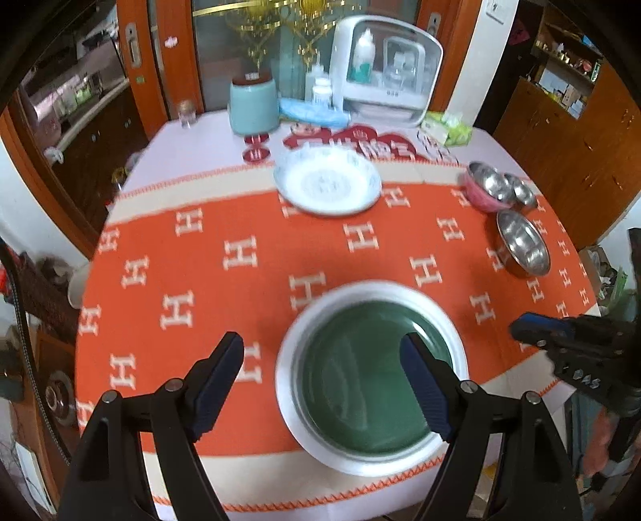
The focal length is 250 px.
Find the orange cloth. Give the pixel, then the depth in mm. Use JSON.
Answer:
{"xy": [208, 261], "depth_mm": 315}

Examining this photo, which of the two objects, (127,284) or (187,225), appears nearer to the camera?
(127,284)

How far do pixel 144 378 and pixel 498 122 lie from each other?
2.808 metres

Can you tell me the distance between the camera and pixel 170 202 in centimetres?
36.6

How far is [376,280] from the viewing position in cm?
32.2

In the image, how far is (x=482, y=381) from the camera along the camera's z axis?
0.259m

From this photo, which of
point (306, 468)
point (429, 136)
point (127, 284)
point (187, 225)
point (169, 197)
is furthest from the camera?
point (429, 136)

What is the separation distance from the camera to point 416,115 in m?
0.540

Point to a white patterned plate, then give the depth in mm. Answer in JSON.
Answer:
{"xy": [327, 184], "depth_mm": 398}

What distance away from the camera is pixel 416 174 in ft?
1.482

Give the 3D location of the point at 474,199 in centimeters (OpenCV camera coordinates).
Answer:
(30.9, -14.4, 40.6)

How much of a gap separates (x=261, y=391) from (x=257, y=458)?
0.080m

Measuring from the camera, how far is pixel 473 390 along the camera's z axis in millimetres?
67

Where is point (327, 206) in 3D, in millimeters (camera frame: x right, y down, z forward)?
(13, -100, 369)

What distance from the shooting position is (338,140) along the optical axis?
491 mm

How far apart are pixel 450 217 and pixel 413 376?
39.3 cm

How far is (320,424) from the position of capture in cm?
22.0

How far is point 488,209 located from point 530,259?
0.449 ft

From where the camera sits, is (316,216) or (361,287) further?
(316,216)
